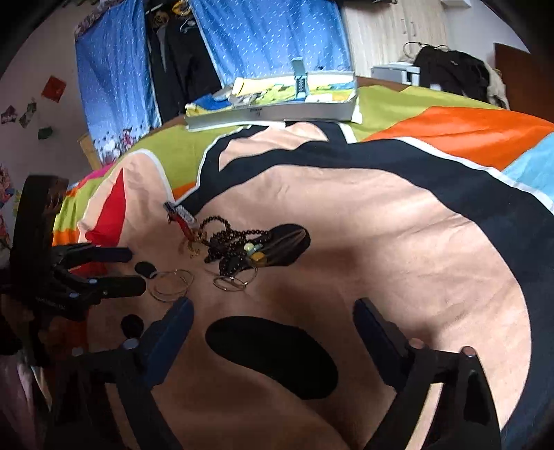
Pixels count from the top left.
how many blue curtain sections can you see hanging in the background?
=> there are two blue curtain sections.
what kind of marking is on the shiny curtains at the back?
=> small scattered light specks
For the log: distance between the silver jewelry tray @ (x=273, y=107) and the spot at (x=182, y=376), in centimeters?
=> 38.3 cm
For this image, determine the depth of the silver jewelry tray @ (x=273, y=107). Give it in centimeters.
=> 31.1 cm
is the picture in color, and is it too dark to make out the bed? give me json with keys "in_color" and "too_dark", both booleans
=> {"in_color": true, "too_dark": false}
